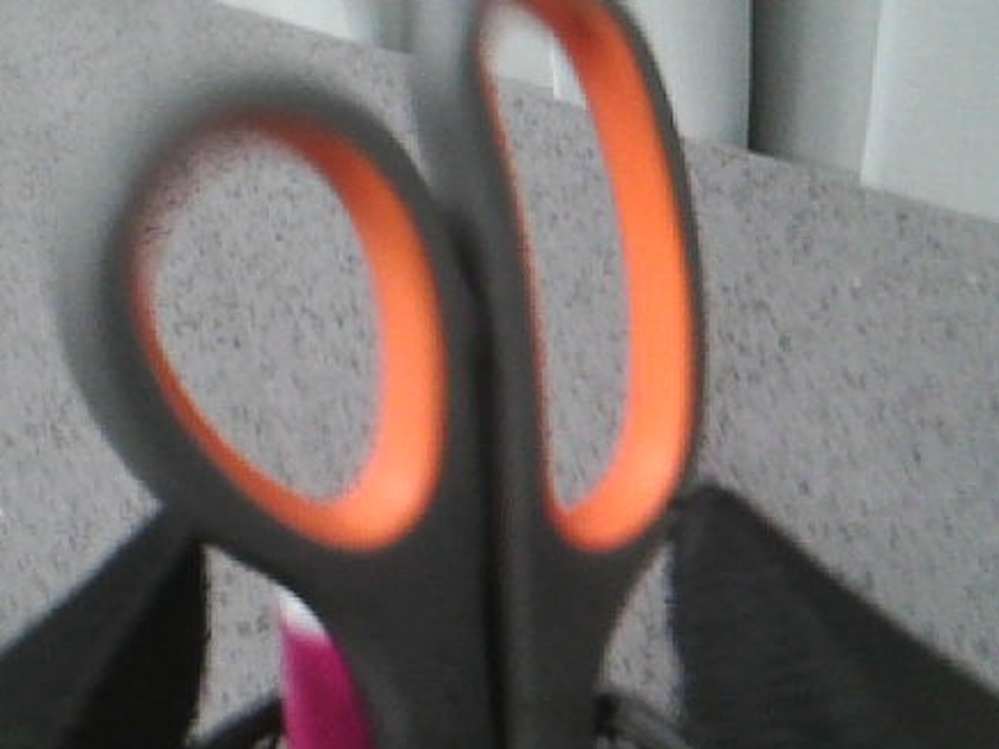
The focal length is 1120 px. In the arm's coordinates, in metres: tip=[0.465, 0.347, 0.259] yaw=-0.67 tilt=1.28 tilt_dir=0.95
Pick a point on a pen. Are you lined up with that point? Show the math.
Pen: pixel (331, 736)
Spot straight below the gripper: (458, 578)
Error right in the picture ≈ -0.015 m
Error up in the picture ≈ -0.012 m
Picture right, in the arm's axes = (cos(yaw), sin(yaw)) = (cos(-0.67), sin(-0.67)) = (0.784, -0.621)
Picture up, in the arm's axes = (-sin(yaw), cos(yaw)) = (0.621, 0.784)
Move = error right × picture right + error up × picture up = -0.015 × (0.784, -0.621) + (-0.012) × (0.621, 0.784) = (-0.019, 0.000) m
Target = tip + move = (0.465, 0.347) + (-0.019, 0.000) = (0.446, 0.347) m
Length of the move = √((-0.019)² + 0.000²) = 0.019 m
Lined up (within 0.02 m)? 0.019 < 0.02, so yes
